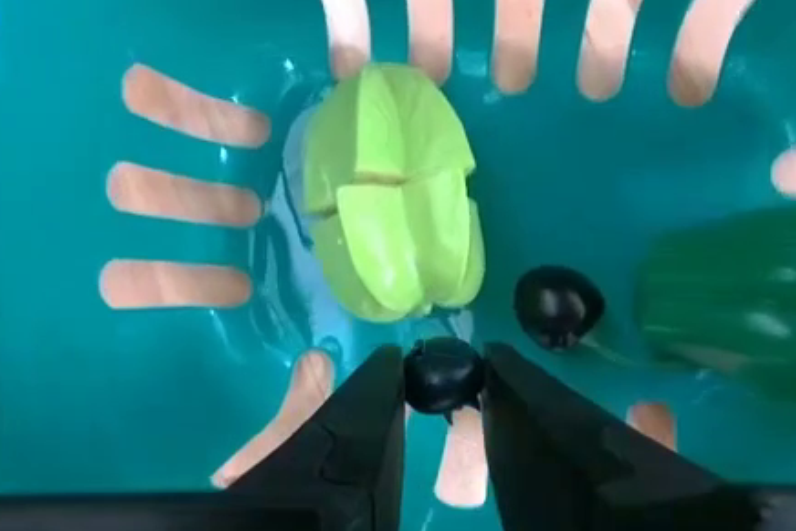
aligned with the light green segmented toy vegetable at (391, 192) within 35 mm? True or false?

true

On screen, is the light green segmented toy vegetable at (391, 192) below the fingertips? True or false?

False.

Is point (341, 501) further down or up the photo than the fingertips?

In the photo, point (341, 501) appears further down.

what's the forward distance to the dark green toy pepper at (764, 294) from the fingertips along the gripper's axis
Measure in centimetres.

About 2.7 cm, forward only.

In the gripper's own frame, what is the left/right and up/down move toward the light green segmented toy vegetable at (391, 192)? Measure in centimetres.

The alignment correction needed for the light green segmented toy vegetable at (391, 192) in the tool frame is 1.1 cm left and 2.2 cm up.

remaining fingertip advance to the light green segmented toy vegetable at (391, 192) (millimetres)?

The light green segmented toy vegetable at (391, 192): 45 mm.

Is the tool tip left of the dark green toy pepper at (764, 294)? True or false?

true

